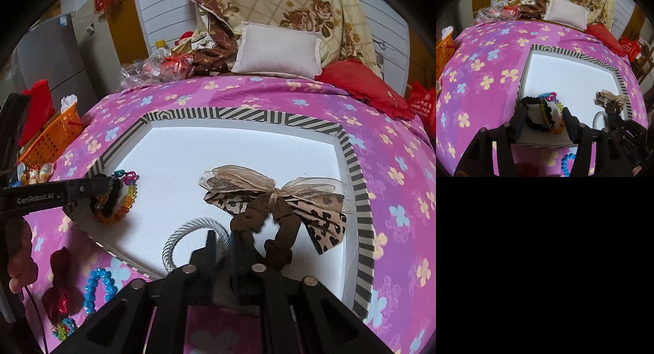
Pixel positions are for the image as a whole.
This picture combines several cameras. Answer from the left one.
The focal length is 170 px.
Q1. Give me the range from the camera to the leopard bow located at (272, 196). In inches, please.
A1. 5.1

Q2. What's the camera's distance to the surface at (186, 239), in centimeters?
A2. 14.9

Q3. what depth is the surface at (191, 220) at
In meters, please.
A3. 0.161

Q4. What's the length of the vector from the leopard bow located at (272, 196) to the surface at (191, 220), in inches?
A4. 3.2

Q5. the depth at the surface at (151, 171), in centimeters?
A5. 21.5

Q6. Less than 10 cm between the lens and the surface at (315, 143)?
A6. Nope.

